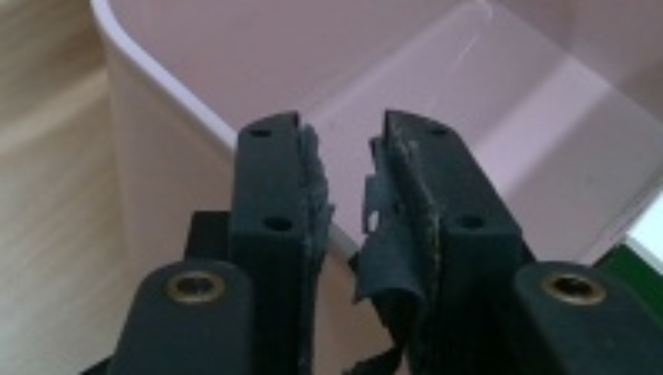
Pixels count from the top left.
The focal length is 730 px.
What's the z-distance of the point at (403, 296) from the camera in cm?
~8.3 cm

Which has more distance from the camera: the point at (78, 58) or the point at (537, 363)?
The point at (78, 58)

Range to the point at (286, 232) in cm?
~7.8 cm

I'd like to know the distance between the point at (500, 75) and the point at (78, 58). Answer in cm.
~17.1 cm

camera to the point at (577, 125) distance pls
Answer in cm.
~29.8 cm

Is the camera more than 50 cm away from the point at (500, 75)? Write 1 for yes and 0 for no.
0

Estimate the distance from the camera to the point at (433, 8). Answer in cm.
~29.2 cm

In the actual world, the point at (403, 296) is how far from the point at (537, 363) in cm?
~1.9 cm

